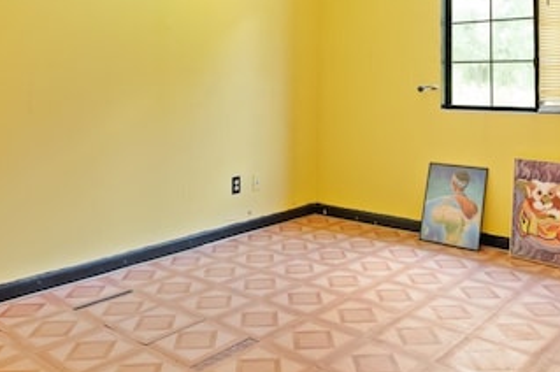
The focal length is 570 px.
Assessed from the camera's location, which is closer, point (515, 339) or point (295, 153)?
point (515, 339)

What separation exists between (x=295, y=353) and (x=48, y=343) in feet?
3.67

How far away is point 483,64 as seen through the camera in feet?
13.0

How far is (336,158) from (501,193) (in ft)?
4.84

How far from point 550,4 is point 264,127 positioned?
2.25m

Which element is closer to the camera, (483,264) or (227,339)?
(227,339)

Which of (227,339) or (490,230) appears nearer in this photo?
(227,339)

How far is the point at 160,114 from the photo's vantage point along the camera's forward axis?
3779 mm

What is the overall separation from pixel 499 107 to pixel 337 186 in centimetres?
157

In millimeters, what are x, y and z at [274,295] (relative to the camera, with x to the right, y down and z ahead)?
(-21, 594, 3192)

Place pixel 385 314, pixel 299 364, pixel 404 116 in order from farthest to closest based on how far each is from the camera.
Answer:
pixel 404 116, pixel 385 314, pixel 299 364

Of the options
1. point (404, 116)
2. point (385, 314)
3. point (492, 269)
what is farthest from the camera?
point (404, 116)

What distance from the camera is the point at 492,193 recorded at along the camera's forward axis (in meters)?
3.96

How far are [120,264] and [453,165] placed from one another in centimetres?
242

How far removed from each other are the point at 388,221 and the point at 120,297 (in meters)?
2.25

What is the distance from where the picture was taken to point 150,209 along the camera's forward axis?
381 centimetres

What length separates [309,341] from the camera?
263cm

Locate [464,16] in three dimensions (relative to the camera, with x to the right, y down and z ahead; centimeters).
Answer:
(136, -125, 401)

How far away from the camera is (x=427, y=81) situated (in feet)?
13.8

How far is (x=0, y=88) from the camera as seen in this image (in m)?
3.04

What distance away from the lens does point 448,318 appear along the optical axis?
2.84 m

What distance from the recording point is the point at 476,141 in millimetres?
4020

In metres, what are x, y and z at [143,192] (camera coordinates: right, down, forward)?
(-0.88, 0.03, 3.75)
